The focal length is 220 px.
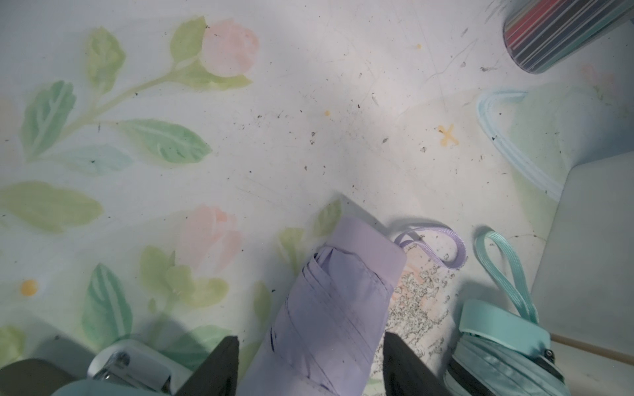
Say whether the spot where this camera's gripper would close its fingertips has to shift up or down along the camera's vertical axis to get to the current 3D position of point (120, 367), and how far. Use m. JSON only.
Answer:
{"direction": "down", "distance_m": 0.026}

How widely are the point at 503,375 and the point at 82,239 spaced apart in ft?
0.882

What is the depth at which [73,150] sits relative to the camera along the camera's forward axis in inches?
5.18

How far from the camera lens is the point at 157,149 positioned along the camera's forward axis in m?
0.142

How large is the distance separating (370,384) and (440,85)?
239 millimetres

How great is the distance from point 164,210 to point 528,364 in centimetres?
24.6

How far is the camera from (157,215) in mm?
137

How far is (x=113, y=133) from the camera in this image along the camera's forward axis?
0.451 ft

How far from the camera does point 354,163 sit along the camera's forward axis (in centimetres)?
17.3

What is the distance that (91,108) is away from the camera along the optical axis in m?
0.136

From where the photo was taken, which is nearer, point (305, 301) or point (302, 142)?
point (305, 301)

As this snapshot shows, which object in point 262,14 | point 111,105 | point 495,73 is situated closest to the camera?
point 111,105

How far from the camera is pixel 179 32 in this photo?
15.4 cm

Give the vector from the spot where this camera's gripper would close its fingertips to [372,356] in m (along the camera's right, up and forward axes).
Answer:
(0.035, -0.026, 0.030)

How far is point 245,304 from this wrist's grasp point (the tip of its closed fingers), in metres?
0.062

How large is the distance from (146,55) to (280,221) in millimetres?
136

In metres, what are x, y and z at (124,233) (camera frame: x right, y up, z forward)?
(-0.110, -0.012, 0.132)

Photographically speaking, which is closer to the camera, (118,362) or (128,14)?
(118,362)

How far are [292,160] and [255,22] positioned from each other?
0.344ft

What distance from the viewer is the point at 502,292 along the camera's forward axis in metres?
0.188

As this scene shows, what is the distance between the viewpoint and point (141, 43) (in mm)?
148

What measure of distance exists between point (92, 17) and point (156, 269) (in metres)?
0.157

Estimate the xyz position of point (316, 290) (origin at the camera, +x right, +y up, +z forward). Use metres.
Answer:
(0.004, -0.042, 0.128)

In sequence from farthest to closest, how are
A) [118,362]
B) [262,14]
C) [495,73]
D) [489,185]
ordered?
[495,73] → [489,185] → [262,14] → [118,362]

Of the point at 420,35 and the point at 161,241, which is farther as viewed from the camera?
the point at 420,35

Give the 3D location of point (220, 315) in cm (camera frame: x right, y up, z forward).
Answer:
(-5.5, -6.0, 13.8)

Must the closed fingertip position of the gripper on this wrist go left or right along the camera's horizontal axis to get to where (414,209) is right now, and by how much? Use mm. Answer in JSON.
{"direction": "right", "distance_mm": 84}
